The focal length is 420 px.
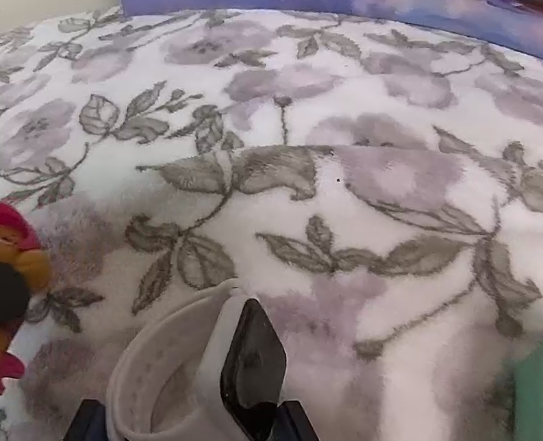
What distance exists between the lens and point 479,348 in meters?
0.136

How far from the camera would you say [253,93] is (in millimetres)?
234

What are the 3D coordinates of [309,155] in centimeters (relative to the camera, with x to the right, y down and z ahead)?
(1.7, -2.9, 18.6)

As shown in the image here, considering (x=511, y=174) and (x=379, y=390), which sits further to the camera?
(x=511, y=174)

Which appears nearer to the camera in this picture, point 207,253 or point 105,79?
point 207,253

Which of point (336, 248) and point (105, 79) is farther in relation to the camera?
point (105, 79)

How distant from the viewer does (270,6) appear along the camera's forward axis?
1.013 feet

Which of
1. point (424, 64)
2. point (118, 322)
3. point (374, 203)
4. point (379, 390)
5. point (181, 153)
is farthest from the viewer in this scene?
point (424, 64)

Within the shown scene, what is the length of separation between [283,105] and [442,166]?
0.089 metres

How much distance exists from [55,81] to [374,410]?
0.300 meters

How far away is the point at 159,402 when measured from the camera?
0.383 feet

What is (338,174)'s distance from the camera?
18.4 cm

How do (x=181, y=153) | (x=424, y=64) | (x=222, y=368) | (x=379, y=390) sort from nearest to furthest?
(x=222, y=368) < (x=379, y=390) < (x=181, y=153) < (x=424, y=64)

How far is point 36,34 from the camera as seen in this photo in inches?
14.01

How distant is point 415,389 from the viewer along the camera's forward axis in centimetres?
12.9

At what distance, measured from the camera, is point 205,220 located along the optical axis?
0.177 m

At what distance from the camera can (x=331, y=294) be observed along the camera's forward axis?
0.153m

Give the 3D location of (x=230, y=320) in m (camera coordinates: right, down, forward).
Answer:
(-0.010, 0.026, 0.107)

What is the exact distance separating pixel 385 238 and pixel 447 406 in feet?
0.226

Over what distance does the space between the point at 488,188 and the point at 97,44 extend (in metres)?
0.299

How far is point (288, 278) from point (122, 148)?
119 mm

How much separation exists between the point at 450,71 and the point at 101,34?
274mm

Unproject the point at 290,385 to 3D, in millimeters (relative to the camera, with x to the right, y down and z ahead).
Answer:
(8, 54, 133)
